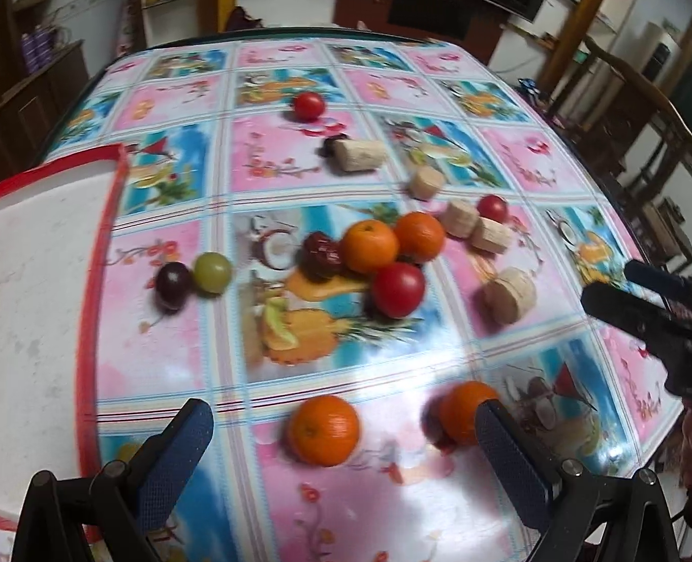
Q1. What distance is the point at column 574, row 371 from the camera at in metres?
A1. 0.192 m

Q2. Camera-to-point at column 215, row 193 range in metres?
A2. 0.223 m

Q3. What distance separates the point at column 146, row 446 from the point at column 574, row 228 in metres?
A3. 0.398 m

